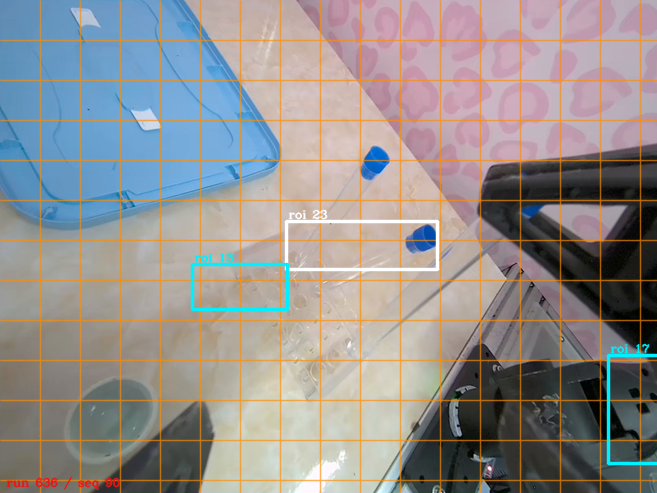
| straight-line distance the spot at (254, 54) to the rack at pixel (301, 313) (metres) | 0.381 |
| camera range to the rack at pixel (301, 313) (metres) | 0.316 |
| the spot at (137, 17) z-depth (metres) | 0.393 |
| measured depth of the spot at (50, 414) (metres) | 0.213 |
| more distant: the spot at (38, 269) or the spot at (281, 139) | spot at (281, 139) |
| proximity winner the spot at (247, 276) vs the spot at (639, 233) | spot at (639, 233) |
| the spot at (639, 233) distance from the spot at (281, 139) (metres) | 0.381 |
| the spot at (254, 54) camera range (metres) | 0.473 |
